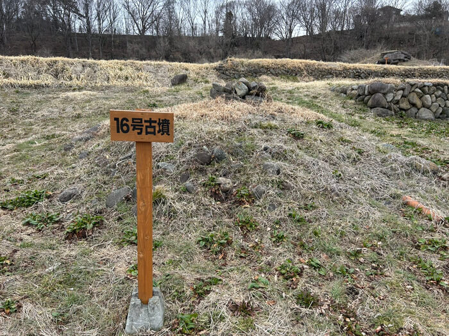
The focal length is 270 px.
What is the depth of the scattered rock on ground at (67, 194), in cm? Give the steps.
Edges: (58, 200), (79, 188)
Physical size ≈ 37.8 cm
Apparent size = √((79 - 58)² + (200 - 188)²) = 24 px
Distance from the camera = focal length · physical size / apparent size = 270 · 37.8 / 24 = 425.2 cm
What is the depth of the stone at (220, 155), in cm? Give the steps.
Edges: (212, 154), (226, 154)
Physical size ≈ 23.3 cm
Apparent size = 226 - 212 = 14 px
Distance from the camera = focal length · physical size / apparent size = 270 · 23.3 / 14 = 449.4 cm
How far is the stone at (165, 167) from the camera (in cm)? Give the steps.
Edges: (157, 164), (174, 169)
Physical size ≈ 28.9 cm
Apparent size = √((174 - 157)² + (169 - 164)²) = 18 px
Distance from the camera = focal length · physical size / apparent size = 270 · 28.9 / 18 = 433.5 cm
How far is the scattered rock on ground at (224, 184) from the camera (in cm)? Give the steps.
Edges: (216, 183), (233, 183)
Physical size ≈ 24.8 cm
Apparent size = 233 - 216 = 17 px
Distance from the camera = focal length · physical size / apparent size = 270 · 24.8 / 17 = 393.9 cm
